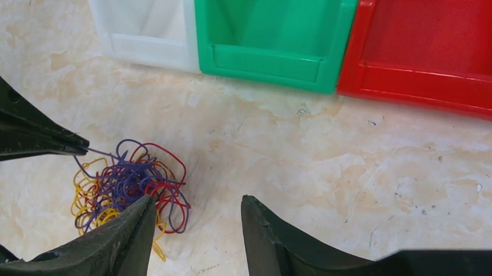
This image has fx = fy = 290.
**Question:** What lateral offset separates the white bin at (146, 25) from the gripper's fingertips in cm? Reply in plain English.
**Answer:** Just about 6.7 centimeters left.

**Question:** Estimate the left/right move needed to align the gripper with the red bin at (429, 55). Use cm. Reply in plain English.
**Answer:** Should be 18.7 centimeters right.

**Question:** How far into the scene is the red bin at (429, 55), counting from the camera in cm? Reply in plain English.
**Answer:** About 23.5 centimeters.

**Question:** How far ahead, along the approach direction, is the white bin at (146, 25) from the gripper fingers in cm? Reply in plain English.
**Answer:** About 26.6 centimeters, forward only.

